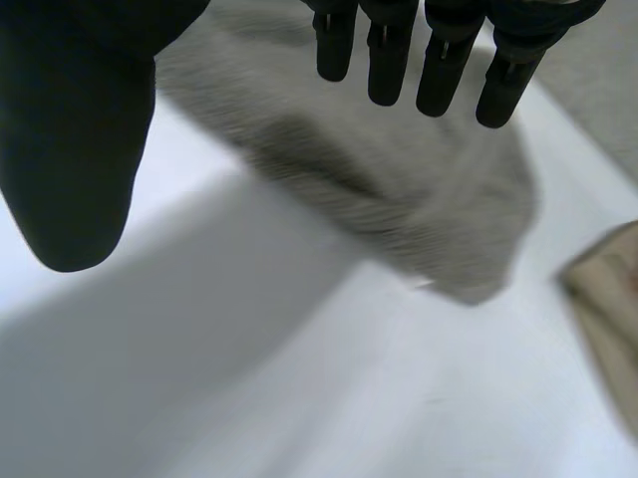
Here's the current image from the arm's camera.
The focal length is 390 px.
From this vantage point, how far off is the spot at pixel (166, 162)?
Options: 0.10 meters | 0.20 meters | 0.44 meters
0.20 meters
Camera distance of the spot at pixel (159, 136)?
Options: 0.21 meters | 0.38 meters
0.21 meters
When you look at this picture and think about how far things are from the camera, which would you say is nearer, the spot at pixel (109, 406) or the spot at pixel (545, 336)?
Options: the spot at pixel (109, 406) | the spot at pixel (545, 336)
the spot at pixel (109, 406)
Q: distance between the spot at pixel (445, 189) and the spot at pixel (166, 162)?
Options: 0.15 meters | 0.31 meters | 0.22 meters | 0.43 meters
0.22 meters
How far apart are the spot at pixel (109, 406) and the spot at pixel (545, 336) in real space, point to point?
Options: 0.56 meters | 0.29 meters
0.29 meters
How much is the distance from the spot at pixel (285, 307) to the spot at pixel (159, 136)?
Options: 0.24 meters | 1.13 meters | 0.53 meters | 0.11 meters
0.11 meters
